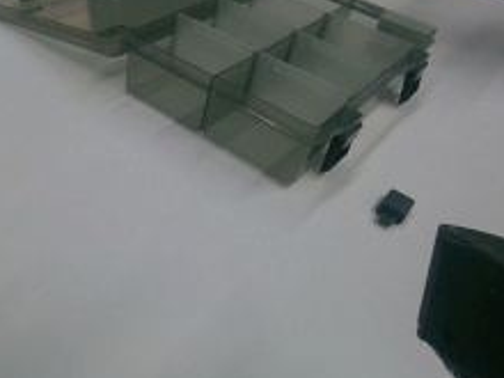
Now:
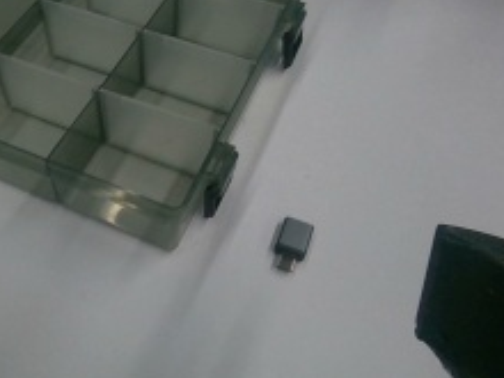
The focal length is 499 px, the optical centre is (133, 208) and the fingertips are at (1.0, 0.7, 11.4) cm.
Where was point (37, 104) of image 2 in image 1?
[197, 62]
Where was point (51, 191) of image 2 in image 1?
[199, 119]
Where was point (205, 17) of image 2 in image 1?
[345, 40]
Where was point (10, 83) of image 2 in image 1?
[180, 40]
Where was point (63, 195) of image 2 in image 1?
[208, 124]
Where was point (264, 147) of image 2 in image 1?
[374, 148]
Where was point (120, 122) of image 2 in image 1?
[264, 86]
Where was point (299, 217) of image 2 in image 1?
[403, 192]
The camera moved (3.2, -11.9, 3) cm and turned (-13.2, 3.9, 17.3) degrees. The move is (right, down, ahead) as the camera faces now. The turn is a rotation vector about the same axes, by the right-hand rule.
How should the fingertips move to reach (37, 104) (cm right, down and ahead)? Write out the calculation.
Same point in image 1: (197, 62)
Lens distortion: small
Without the rotation = (197, 62) rotated by (13.2, -3.9, -17.3) degrees = (99, -81)
Shift in y = -81 - 104 = -185 px
Pixels from centre = -81 - 208 = -289 px
Depth = (focal length · move down - pixels from centre · move ahead) / shift = (499 · (-11.9) - (-289) · 3) / (-185) = (-5938.1 - (-867)) / (-185) = -5071.1 / (-185) = 27.4 cm
Right of the camera = (x - centre x) · depth / focal length = (37 - 133) · 27.4 / 499 = -5.3 cm
Down from the camera = (y - centre y) · depth / focal length = (104 - 208) · 27.4 / 499 = -5.7 cm
From the fingertips = (right, down, depth) - fingertips = (-5.3, -5.7, 27.4) - (1.0, 0.7, 11.4) = (-6.3, -6.4, 16.0) cm
Is that point where the fingertips would close? no
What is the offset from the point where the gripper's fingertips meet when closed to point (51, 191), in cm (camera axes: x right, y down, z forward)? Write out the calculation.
Same point in image 1: (199, 119)
Lens distortion: small
Without the rotation = (199, 119) rotated by (13.2, -3.9, -17.3) degrees = (119, -17)
Shift in y = -17 - 191 = -208 px
Pixels from centre = -17 - 208 = -225 px
Depth = (focal length · move down - pixels from centre · move ahead) / shift = (499 · (-11.9) - (-225) · 3) / (-208) = (-5938.1 - (-675)) / (-208) = -5263.1 / (-208) = 25.3 cm
Right of the camera = (x - centre x) · depth / focal length = (51 - 133) · 25.3 / 499 = -4.2 cm
Down from the camera = (y - centre y) · depth / focal length = (191 - 208) · 25.3 / 499 = -0.9 cm
From the fingertips = (right, down, depth) - fingertips = (-4.2, -0.9, 25.3) - (1.0, 0.7, 11.4) = (-5.2, -1.6, 13.9) cm
Is that point where the fingertips would close? no
